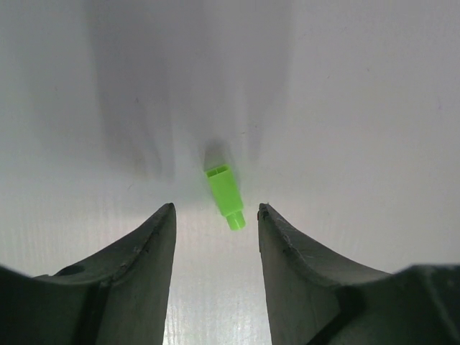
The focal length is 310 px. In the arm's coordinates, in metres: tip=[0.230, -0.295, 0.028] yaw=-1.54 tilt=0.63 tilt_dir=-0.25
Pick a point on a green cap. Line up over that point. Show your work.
Green cap: at (221, 180)
Going straight down, the gripper lands at: (212, 201)
Error right in the picture ≈ 0.004 m
Error up in the picture ≈ 0.012 m
Picture right, in the arm's axes = (cos(yaw), sin(yaw)) = (cos(-1.54), sin(-1.54)) = (0.031, -1.000)
Picture up, in the arm's axes = (-sin(yaw), cos(yaw)) = (1.000, 0.031)
Move = error right × picture right + error up × picture up = 0.004 × (0.031, -1.000) + 0.012 × (1.000, 0.031) = (0.012, -0.004) m
Goal = tip + move = (0.230, -0.295) + (0.012, -0.004) = (0.242, -0.299) m
Length of the move = √(0.012² + (-0.004)²) = 0.013 m
Lined up already (within 0.02 m)? 0.013 < 0.02, so yes
